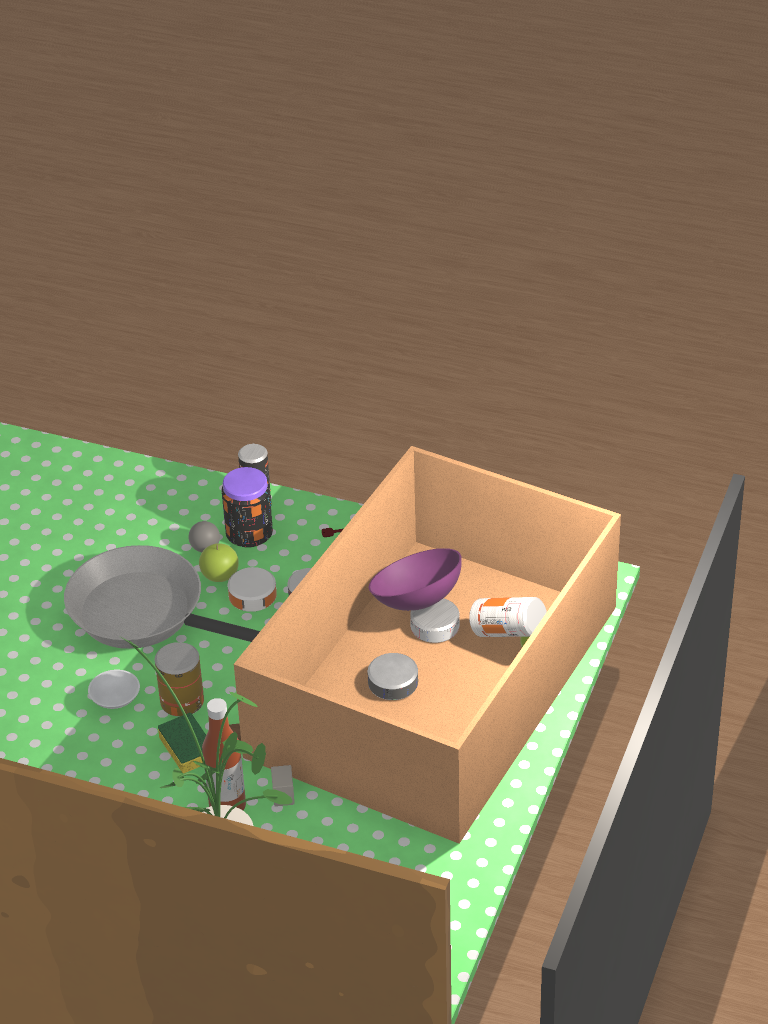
(1) Point <326, 691> is how far from the camera, in metres? Answer in a sentence.
Solution: Relative to the camera, point <326, 691> sits at a depth of 3.91 meters.
(2) Camera-to-can at <252, 589> range, in metres? Answer in a sentence.
Solution: The picture puts the can at <252, 589> at a depth of 4.06 meters.
(3) which is nearer, point <574, 454> or the jar at <247, 507>
Answer in a sentence.
Solution: Of point <574, 454> and the jar at <247, 507>, the camera is closer to the jar at <247, 507>.
(4) the ball at <203, 535> or point <499, 177> nearer to camera
Answer in a sentence.
Solution: In the depth comparison of the ball at <203, 535> and point <499, 177>, the closer one is the ball at <203, 535>.
(5) I'd like the distance from the camera to point <424, 625>. I need it in metres. Answer in a sentence.
Solution: The range from the camera to point <424, 625> is 3.97 meters.
(6) Pick the farther one: point <543, 474> or the sponge at <182, 741>. Answer in a sentence.
Solution: Of point <543, 474> and the sponge at <182, 741>, the one sitting further away is point <543, 474>.
